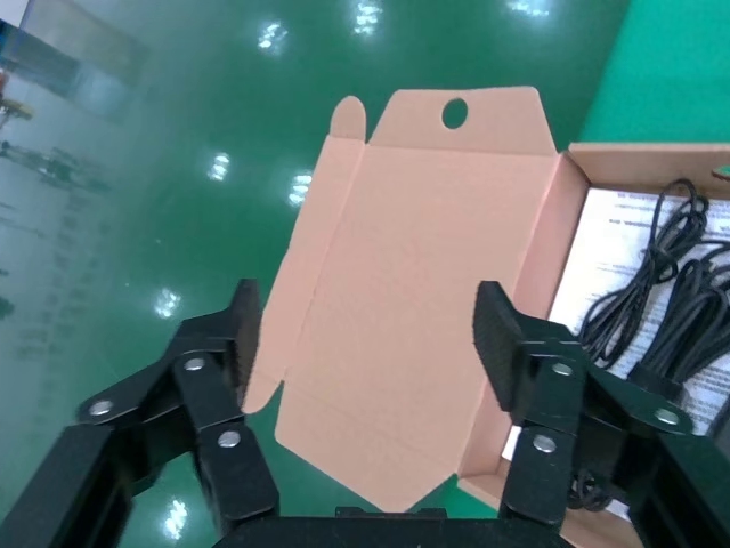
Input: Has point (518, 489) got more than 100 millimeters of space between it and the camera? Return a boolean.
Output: False
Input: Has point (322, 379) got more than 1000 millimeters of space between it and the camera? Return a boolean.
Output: False
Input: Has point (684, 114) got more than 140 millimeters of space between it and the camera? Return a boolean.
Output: True
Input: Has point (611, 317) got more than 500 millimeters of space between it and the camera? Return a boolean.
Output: False
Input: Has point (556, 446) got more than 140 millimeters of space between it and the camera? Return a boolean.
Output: False
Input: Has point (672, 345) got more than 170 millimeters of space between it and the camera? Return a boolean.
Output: True
